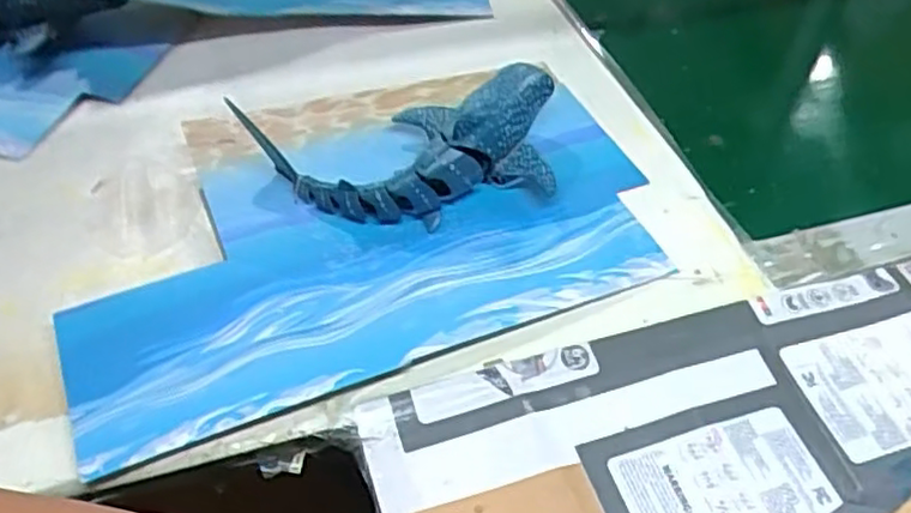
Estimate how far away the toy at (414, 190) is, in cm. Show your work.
Edge pixels: (237, 118), (555, 82)
Physical size: about 25.1 cm
Size in pixels = sqrt((555 - 237)^2 + (118 - 82)^2) = 320 px
Focal length: about 780 px
Distance from the camera = focal length * physical size / size in pixels = 780 * 25.1 / 320 = 61.2 cm
